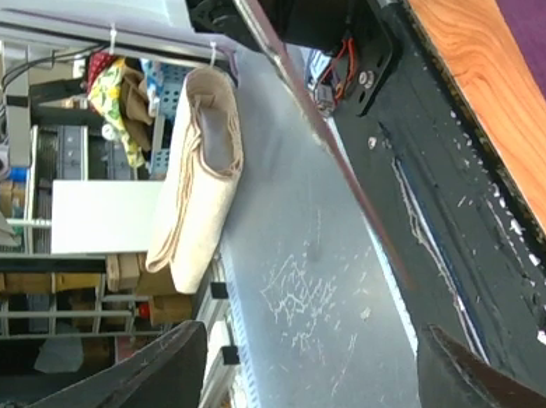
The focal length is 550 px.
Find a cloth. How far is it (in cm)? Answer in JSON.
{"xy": [202, 180], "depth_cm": 74.7}
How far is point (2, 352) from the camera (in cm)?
423.4
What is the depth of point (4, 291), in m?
4.081
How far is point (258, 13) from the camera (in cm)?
40.0
